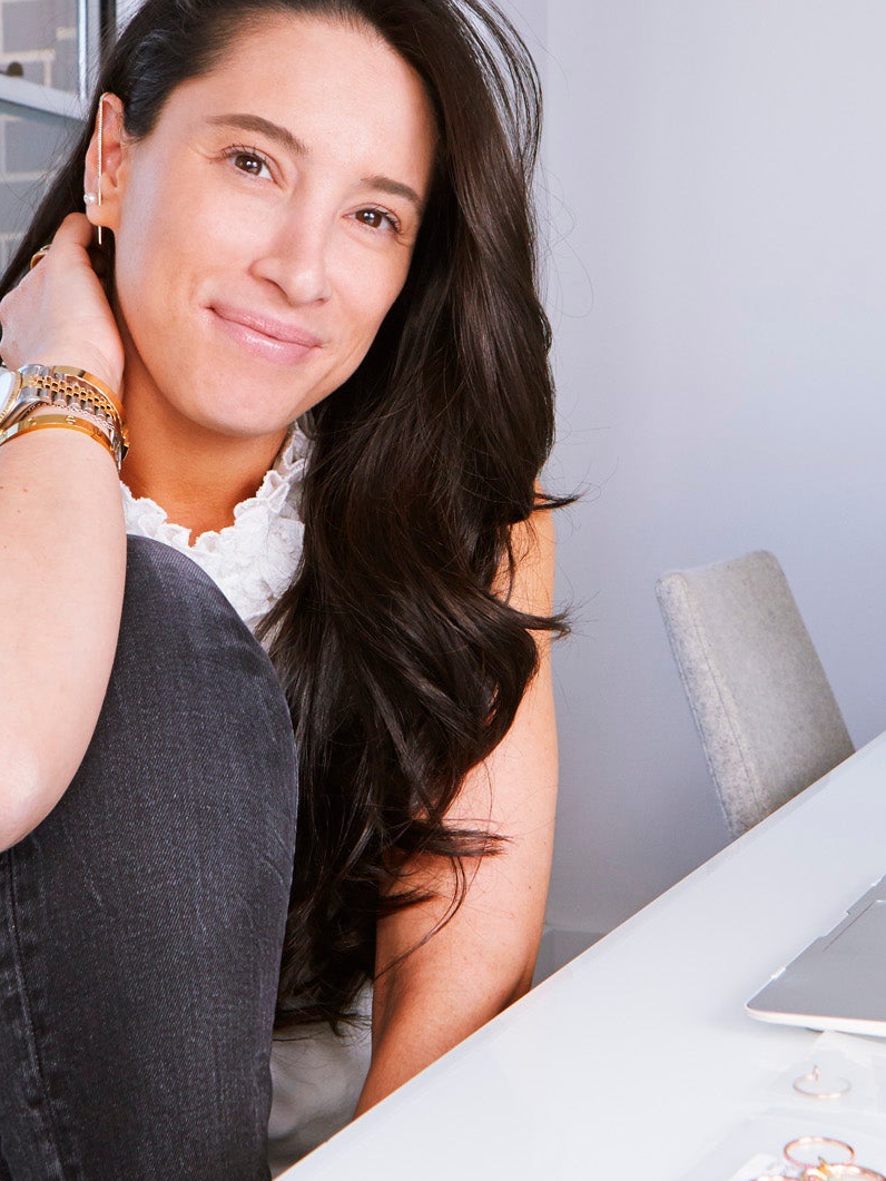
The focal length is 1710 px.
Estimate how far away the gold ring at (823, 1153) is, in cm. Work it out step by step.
Endpoints: (783, 1156), (850, 1146)
True span ~ 2.3 cm
Span in pixels = sqrt((850 - 783)**2 + (1156 - 1146)**2) = 68 px
Distance from the camera = focal length * true span / span in pixels = 1710 * 2.3 / 68 = 57.8 cm
